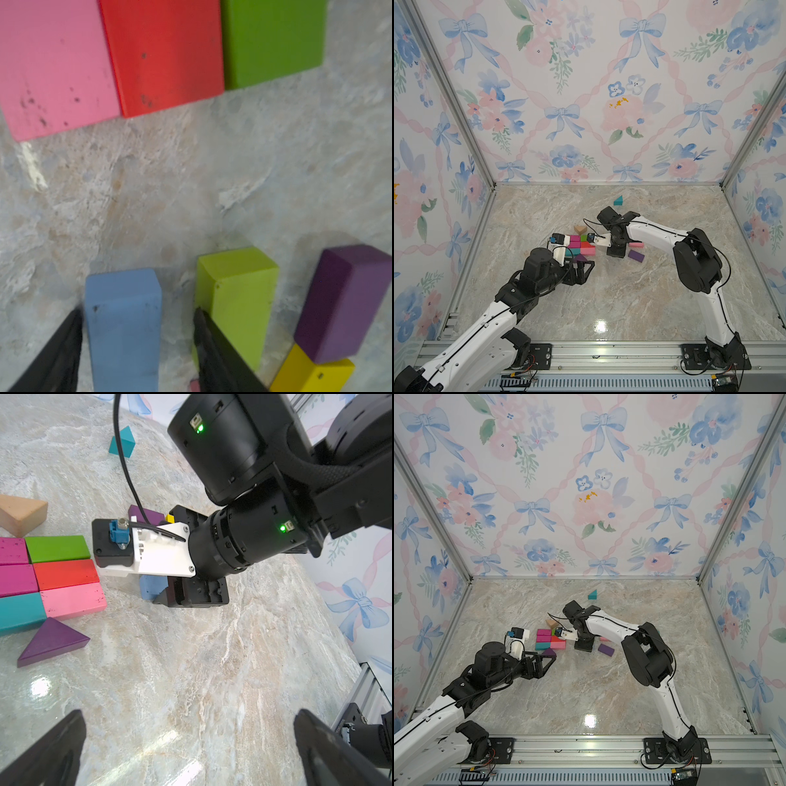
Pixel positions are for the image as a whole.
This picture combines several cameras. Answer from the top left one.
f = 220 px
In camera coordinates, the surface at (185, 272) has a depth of 10.0 centimeters.
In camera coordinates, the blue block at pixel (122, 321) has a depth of 7.5 centimeters.
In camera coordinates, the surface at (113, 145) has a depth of 7.0 centimeters.
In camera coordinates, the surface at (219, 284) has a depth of 8.7 centimeters.
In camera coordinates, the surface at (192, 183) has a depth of 8.7 centimeters.
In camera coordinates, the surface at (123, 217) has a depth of 7.9 centimeters.
